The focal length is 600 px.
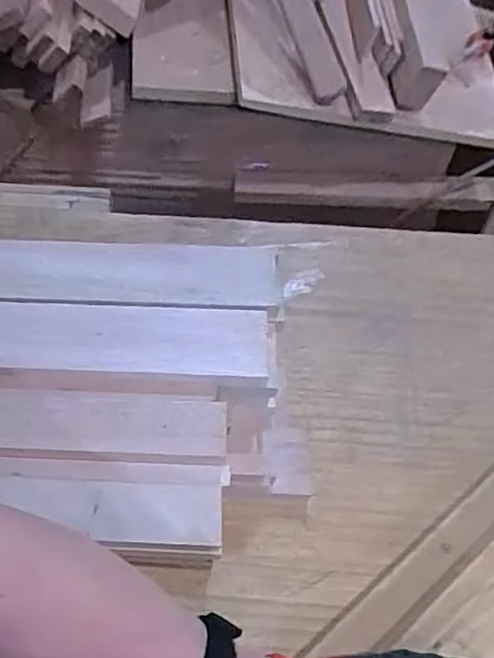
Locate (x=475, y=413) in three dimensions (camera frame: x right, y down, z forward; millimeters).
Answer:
(194, 80, 557)

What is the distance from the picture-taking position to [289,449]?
1.635ft

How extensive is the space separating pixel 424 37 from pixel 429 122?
1.444 feet

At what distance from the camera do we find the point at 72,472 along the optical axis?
40.7cm

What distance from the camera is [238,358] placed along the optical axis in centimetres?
45.8

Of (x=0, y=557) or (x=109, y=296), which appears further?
(x=109, y=296)

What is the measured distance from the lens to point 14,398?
42.1 centimetres

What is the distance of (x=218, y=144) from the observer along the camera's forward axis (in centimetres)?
102.5

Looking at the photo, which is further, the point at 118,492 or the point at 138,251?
the point at 138,251

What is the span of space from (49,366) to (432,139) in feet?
2.547

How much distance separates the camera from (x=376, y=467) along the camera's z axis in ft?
1.698

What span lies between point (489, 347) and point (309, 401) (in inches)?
7.24

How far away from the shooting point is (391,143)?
1.043 m

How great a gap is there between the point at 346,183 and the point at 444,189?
0.158 meters

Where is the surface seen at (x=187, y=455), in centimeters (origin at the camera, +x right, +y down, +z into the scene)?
(-4.3, 9.3, 42.0)

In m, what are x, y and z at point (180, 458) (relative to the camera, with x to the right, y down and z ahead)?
(-0.048, 0.094, 0.420)

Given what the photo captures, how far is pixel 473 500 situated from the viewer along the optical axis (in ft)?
1.608

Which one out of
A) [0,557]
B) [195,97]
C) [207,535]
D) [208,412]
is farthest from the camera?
[195,97]

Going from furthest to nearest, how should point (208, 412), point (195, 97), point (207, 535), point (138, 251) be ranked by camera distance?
point (195, 97)
point (138, 251)
point (208, 412)
point (207, 535)

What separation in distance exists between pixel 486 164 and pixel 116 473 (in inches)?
33.00

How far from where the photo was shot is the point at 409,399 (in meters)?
0.561

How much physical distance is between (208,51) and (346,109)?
0.703 ft

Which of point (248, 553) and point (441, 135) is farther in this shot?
point (441, 135)
